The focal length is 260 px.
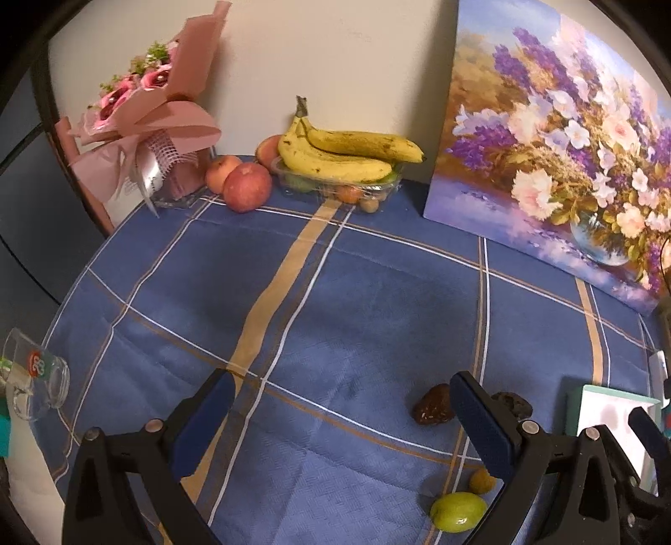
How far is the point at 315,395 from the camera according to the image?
0.705 feet

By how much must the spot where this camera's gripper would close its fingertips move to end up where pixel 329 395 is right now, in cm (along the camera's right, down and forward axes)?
(-0.8, 5.4, 8.4)

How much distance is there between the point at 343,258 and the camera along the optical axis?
0.298m

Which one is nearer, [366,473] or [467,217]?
[366,473]

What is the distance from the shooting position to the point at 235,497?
0.159 m

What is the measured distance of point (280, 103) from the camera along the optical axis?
13.42 inches

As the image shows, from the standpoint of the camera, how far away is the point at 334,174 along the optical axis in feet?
1.024

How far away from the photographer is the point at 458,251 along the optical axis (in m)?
0.308

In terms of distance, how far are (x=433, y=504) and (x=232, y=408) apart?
19.7 centimetres

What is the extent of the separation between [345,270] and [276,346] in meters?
0.113

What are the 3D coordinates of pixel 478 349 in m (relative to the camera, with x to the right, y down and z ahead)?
(0.144, 0.056, 0.235)

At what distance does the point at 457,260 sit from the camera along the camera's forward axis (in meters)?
0.300

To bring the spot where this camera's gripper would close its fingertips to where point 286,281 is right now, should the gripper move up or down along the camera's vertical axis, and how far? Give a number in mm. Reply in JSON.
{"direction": "up", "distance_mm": 49}

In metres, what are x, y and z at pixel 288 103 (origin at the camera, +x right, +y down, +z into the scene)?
(-0.085, -0.319, 0.337)

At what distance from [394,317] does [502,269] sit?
175 mm

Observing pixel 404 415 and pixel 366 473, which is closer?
pixel 366 473

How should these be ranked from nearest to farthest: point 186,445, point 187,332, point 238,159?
point 186,445, point 187,332, point 238,159

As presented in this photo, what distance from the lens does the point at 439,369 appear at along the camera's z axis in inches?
8.88

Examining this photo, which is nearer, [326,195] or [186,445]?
[186,445]

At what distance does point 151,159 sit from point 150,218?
15.7 centimetres

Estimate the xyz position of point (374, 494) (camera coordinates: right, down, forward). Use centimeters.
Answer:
(2.9, 16.6, 16.5)

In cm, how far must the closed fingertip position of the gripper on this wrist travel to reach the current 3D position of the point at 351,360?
10.6

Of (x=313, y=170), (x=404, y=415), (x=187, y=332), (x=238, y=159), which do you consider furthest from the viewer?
(x=238, y=159)

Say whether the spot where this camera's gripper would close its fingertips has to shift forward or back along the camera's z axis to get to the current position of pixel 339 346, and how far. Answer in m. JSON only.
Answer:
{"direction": "forward", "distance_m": 0.109}

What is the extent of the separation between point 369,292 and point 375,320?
3.3 cm

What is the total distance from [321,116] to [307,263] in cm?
25.6

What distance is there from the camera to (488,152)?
9.78 inches
